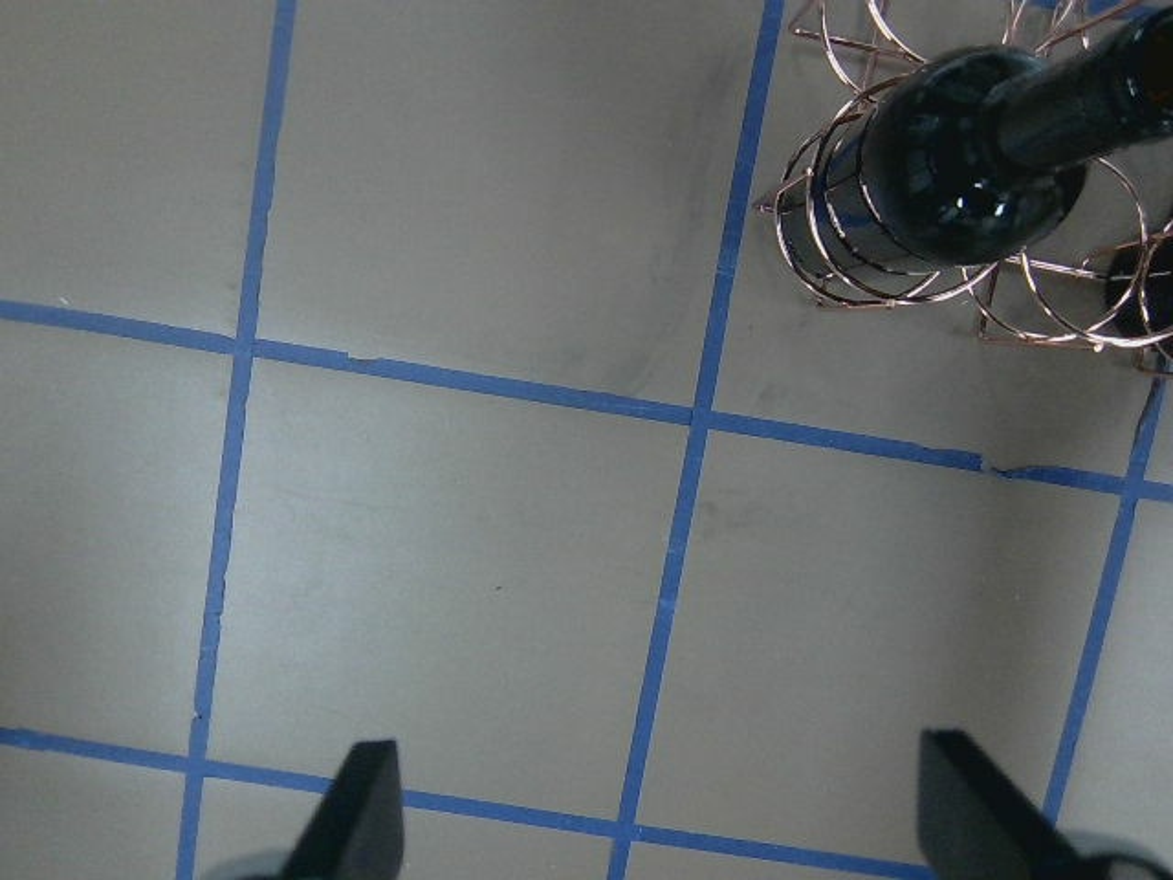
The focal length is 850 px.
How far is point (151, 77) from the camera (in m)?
0.43
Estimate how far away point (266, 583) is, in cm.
46.4
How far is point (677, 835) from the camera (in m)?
0.48
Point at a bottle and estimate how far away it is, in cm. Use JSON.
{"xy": [966, 160], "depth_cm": 26.5}
